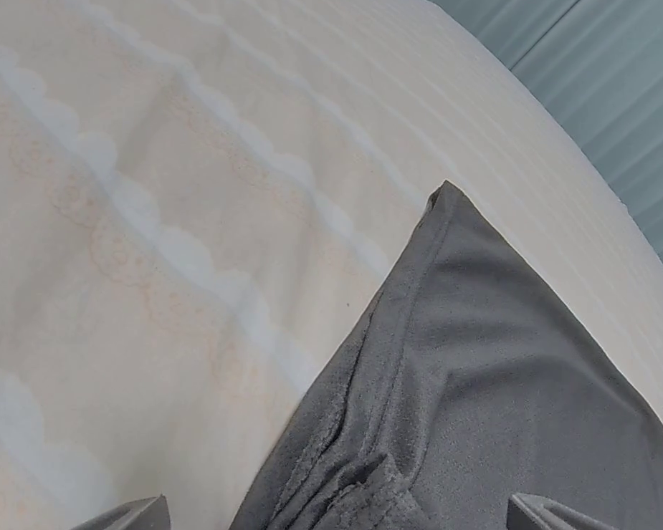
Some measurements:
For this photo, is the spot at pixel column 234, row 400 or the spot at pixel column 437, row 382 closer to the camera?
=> the spot at pixel column 234, row 400
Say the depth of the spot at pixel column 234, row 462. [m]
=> 0.101 metres
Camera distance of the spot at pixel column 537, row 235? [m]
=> 0.336 metres
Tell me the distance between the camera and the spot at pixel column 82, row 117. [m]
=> 0.141 metres
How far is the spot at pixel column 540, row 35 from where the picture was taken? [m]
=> 1.195 metres
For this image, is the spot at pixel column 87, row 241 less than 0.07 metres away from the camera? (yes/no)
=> no
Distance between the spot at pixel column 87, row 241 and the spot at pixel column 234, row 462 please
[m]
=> 0.089 metres
